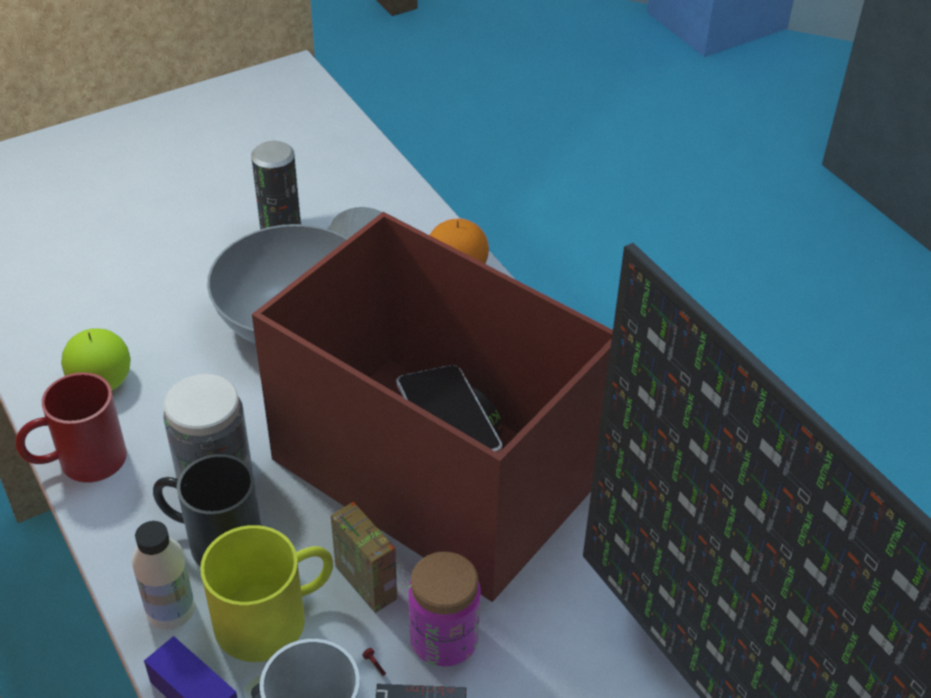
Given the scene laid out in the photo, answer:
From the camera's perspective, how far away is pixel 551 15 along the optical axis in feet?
11.59

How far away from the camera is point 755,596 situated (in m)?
0.94

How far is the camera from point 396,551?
4.458ft

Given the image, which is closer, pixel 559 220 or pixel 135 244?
pixel 135 244

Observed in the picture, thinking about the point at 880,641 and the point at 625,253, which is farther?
the point at 625,253

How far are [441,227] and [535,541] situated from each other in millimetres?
451

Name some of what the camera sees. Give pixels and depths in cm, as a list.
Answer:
- bolt [370, 656]: 126.2 cm
- can [275, 184]: 161.2 cm

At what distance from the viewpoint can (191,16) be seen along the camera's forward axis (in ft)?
6.12

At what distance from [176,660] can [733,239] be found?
1.96 m

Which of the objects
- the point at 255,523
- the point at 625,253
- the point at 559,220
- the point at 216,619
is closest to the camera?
the point at 625,253

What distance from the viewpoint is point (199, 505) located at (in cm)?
135.3

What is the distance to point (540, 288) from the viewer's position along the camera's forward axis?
2778 mm

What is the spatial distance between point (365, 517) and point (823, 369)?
61.94 inches

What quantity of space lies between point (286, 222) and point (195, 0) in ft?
1.36

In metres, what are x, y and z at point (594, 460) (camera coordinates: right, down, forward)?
(0.134, 0.116, 1.377)

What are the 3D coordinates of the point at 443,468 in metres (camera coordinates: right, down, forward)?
(-0.021, 0.111, 1.228)

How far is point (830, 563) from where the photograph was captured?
84.6cm

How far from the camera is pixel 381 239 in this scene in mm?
1409
